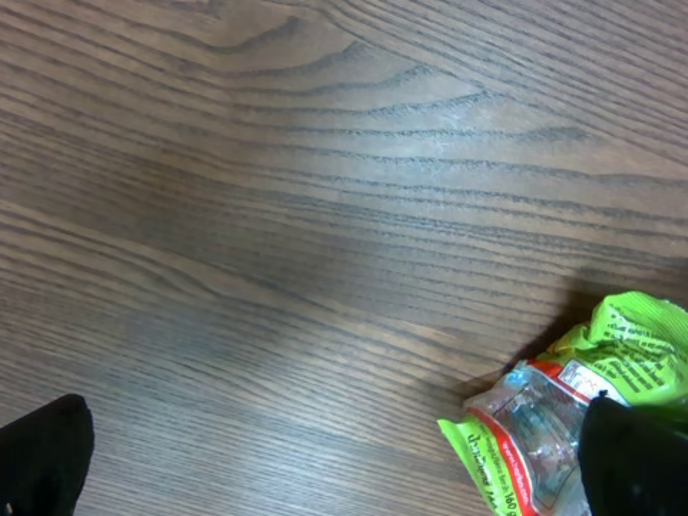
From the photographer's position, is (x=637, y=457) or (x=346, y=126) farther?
(x=346, y=126)

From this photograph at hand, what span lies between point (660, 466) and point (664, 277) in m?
0.221

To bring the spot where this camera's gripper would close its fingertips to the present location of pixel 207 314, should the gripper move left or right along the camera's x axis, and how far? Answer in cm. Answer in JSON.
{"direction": "left", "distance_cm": 6.5}

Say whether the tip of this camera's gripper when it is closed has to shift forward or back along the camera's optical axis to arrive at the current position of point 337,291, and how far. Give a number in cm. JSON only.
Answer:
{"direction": "forward", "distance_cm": 14.1}

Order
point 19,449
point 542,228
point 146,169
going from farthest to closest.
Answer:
point 542,228 > point 146,169 > point 19,449

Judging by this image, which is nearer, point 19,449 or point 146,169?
point 19,449

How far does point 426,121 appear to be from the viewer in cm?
22.0

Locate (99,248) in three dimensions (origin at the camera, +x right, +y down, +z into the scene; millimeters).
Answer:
(-118, -5, 221)

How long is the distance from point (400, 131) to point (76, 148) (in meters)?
0.150

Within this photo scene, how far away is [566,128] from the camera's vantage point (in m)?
0.226

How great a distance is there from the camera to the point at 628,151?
0.232 meters

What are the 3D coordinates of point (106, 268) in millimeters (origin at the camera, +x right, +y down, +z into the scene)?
(-116, 5, 224)

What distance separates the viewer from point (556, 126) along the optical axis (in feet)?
0.741

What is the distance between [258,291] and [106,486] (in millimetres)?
142

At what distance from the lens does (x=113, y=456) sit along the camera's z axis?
0.811ft

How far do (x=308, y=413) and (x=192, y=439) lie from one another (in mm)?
65

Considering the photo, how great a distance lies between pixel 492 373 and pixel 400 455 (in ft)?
0.225

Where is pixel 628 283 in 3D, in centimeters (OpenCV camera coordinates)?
(15.0, 1.3, 24.8)

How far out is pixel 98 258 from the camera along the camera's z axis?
0.222m

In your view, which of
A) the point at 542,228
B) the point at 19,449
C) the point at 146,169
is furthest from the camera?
the point at 542,228

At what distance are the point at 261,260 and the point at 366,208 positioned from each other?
0.057 m

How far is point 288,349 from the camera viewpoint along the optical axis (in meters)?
0.241

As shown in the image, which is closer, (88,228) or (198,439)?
(88,228)

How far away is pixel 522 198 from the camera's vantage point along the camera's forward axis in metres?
0.233

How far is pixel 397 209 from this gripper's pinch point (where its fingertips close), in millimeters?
149

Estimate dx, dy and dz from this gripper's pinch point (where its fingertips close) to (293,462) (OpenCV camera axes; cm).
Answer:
(-2.5, 7.9, 16.2)

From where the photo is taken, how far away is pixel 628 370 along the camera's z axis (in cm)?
21.9
